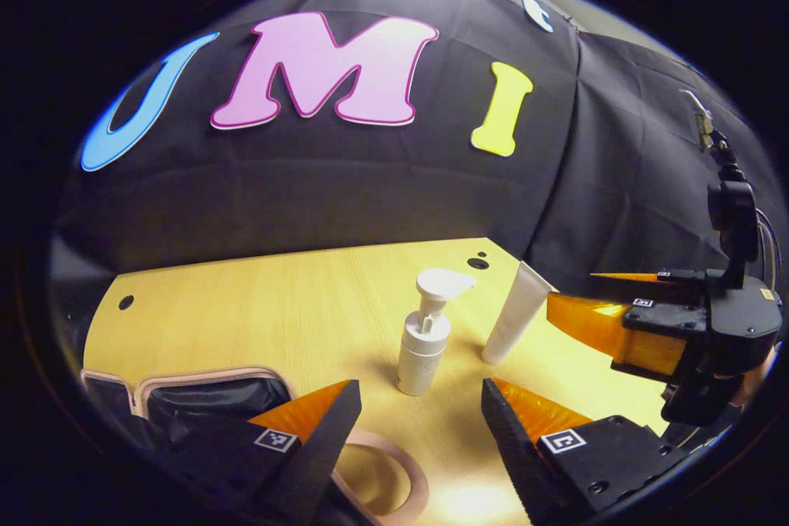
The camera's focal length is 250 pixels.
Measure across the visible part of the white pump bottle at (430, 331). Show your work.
Actual span ≈ 4.7 cm
Endpoints: (405, 320), (447, 339)
Span in pixels = sqrt((447 - 405)^2 + (339 - 320)^2) = 46 px
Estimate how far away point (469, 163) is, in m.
0.52
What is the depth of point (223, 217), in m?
0.36
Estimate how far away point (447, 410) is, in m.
0.28
